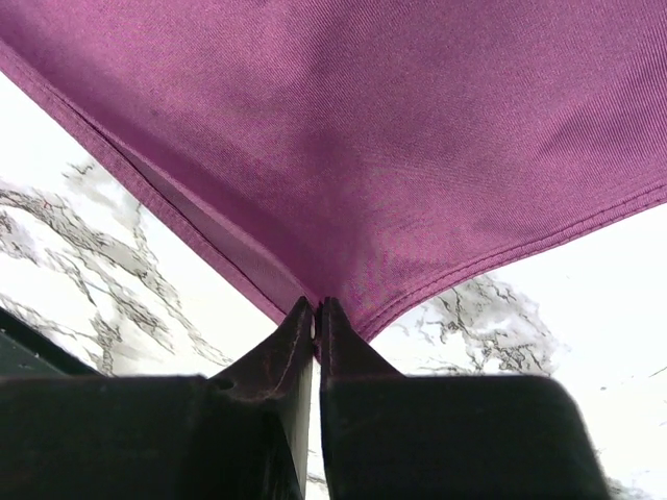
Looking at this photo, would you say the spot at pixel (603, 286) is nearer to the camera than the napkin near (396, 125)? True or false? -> false
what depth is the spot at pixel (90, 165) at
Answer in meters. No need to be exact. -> 0.14 meters from the camera.
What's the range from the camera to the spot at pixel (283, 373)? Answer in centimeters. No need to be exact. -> 8 centimeters, roughly.
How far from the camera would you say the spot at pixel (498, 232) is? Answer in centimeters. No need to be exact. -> That's 14 centimeters.
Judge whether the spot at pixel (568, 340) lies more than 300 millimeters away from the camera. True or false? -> false
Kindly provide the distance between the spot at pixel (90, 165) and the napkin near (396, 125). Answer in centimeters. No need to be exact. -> They're about 11 centimeters apart.
